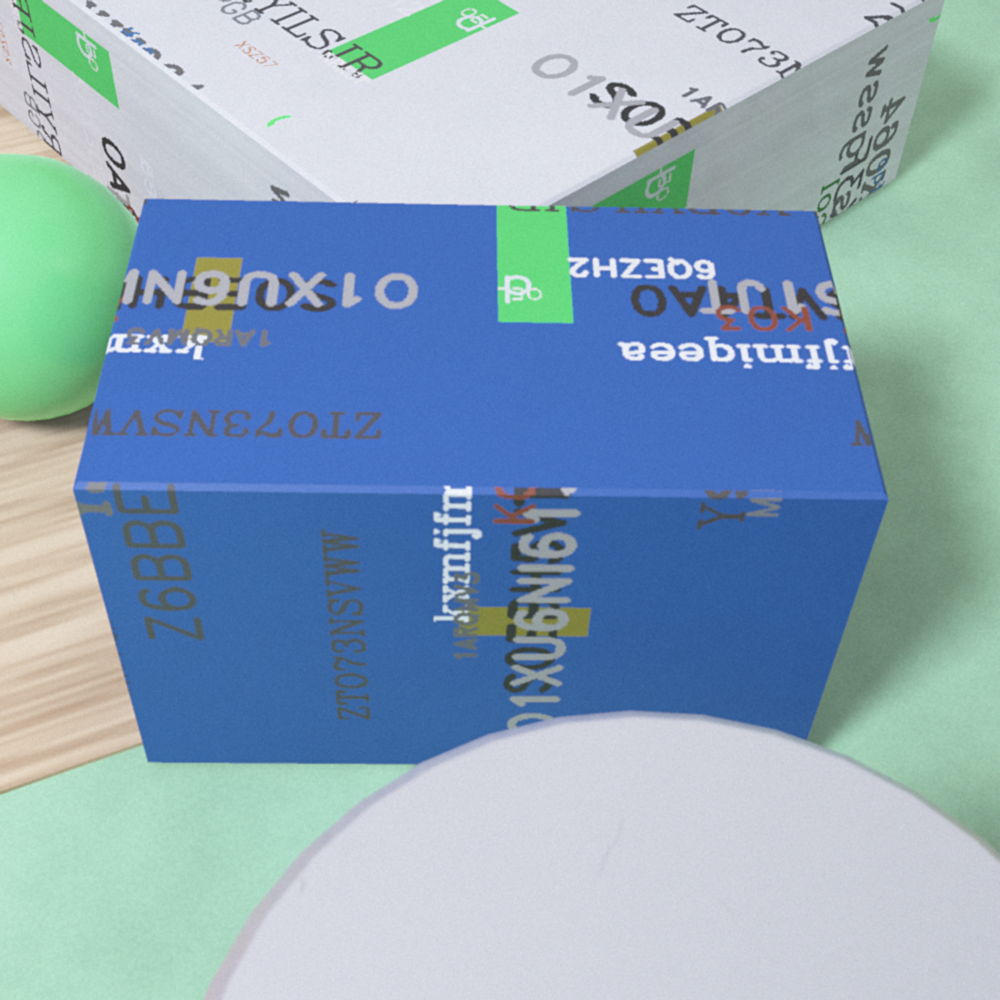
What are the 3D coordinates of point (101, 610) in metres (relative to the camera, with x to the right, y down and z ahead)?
(-0.080, 0.022, 0.296)

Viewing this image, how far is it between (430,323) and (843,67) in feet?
0.516

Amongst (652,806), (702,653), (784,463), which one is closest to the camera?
(652,806)

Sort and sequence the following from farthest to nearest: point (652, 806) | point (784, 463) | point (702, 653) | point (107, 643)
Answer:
point (107, 643)
point (702, 653)
point (784, 463)
point (652, 806)

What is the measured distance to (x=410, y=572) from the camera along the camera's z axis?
231 mm

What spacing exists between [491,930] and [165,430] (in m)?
0.121

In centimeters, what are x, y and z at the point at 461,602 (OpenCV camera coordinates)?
(-0.6, 1.6, 23.7)

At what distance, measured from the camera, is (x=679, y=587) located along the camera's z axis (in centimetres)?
23.5

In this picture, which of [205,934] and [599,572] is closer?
[599,572]

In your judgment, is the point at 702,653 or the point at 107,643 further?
the point at 107,643

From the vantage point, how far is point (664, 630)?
0.798 ft

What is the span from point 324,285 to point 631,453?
0.062 metres

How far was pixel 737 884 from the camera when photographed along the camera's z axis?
127mm

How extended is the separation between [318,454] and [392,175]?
0.099m

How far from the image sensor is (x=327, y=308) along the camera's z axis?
243 mm

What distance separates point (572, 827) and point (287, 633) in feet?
0.394

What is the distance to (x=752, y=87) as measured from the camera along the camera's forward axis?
32.6 cm

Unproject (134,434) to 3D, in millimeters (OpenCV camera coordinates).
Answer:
(-55, -10, 223)

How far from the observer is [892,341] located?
35.9 cm

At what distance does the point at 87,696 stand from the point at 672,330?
13.2cm

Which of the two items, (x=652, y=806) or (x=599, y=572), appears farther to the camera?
(x=599, y=572)

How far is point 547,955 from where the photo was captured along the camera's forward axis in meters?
0.122

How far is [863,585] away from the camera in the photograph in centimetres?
30.8
